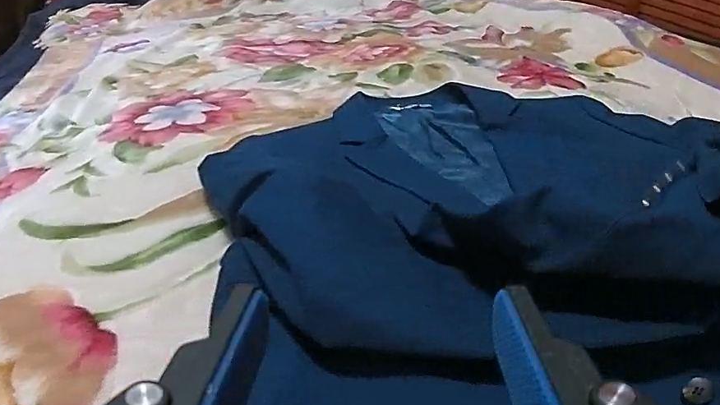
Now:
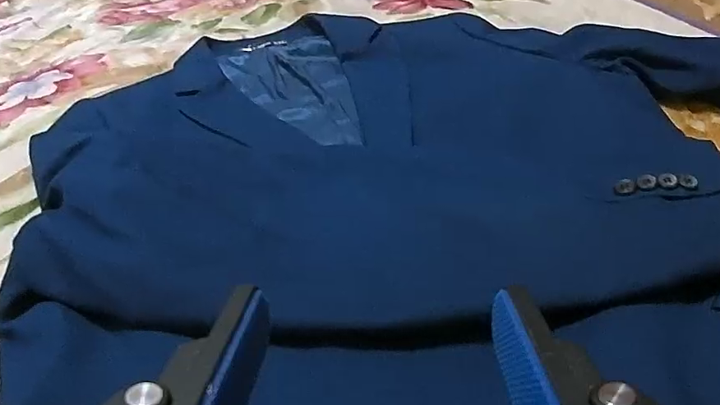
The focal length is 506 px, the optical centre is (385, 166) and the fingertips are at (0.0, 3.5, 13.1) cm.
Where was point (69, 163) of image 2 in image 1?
[253, 195]
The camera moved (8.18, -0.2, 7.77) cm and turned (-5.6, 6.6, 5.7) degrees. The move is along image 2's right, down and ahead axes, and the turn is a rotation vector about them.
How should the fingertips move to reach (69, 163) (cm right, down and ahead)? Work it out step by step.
In image 1: (253, 195)
Lens distortion: too large to triangulate
Depth by eye ≈ 27.6 cm
Right of the camera ≈ -20.0 cm
Down from the camera ≈ -0.2 cm
From the fingertips = (right, down, depth) − fingertips = (-20.0, -0.2, 27.6) − (0.0, 3.5, 13.1) = (-20.0, -3.7, 14.5) cm
If I closed now, would that point be between the fingertips? no
